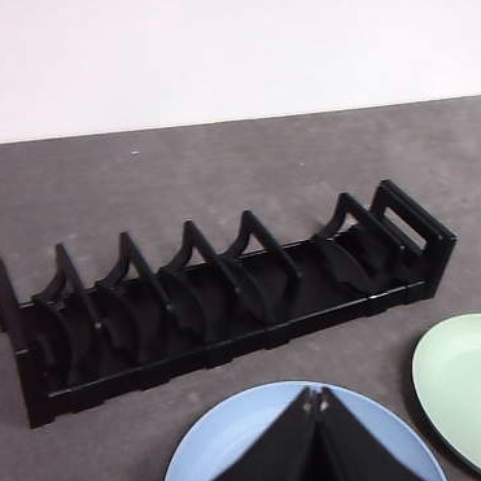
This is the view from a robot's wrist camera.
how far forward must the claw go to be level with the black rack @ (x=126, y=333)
About 12.9 inches.
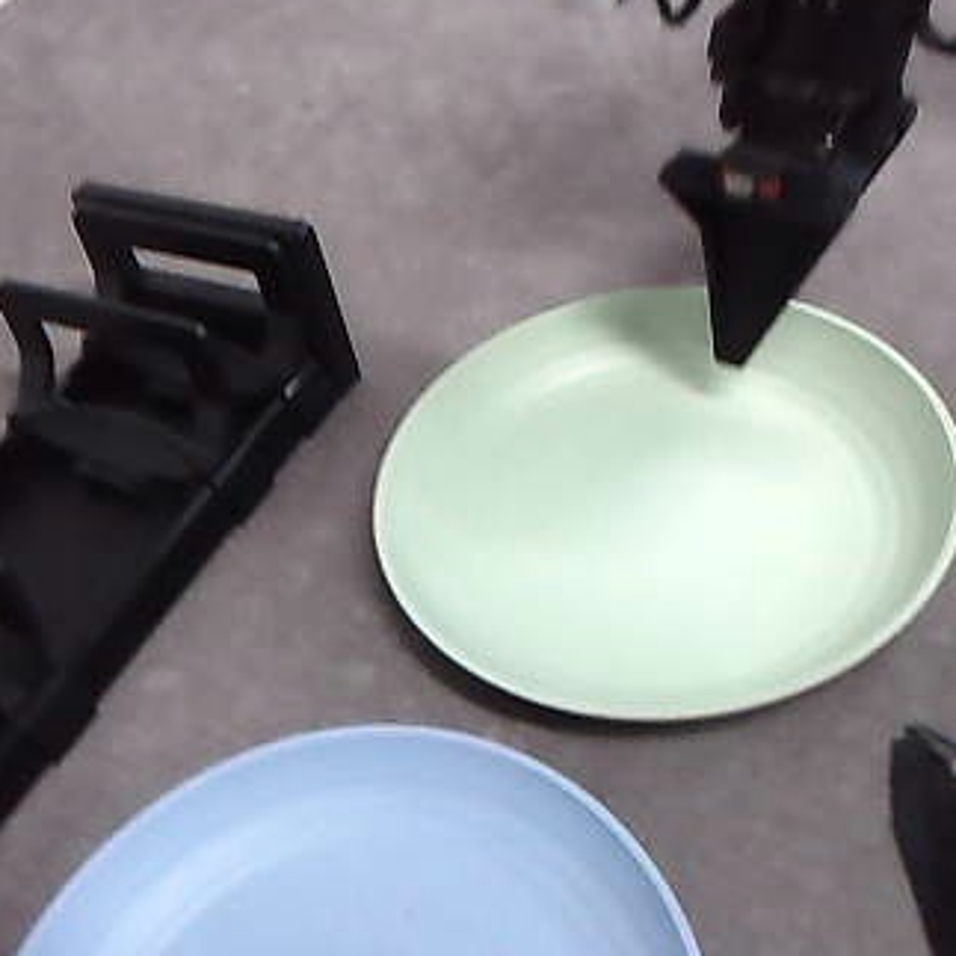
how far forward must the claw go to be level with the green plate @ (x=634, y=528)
About 12.9 inches.
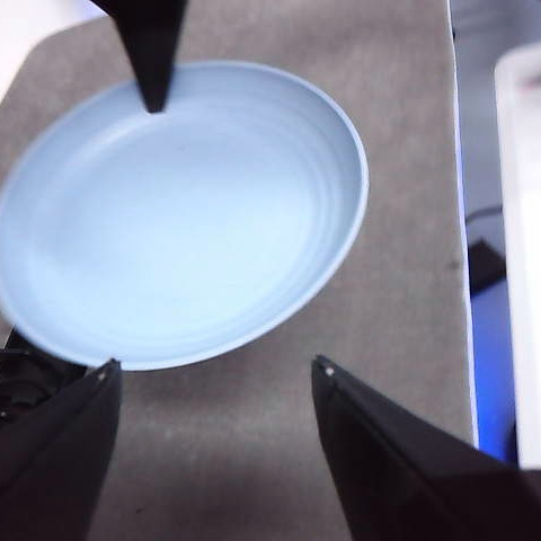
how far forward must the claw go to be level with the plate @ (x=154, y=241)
About 6.2 inches.
